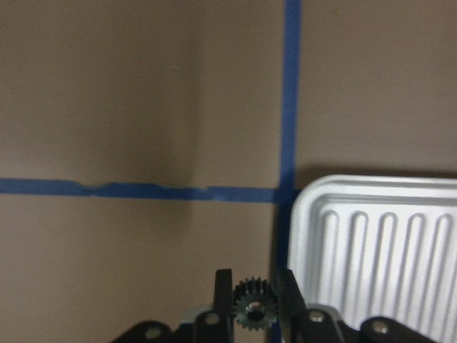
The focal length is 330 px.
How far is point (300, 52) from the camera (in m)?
0.198
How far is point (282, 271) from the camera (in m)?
0.154
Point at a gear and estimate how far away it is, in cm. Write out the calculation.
Pixel: (254, 298)
Edge pixels: (255, 279), (255, 329)
Size in pixels = 329 - 279 = 50 px
Actual size: about 2.2 cm
Distance = focal length * actual size / size in pixels = 330 * 2.2 / 50 = 14.5 cm
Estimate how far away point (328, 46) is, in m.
0.198
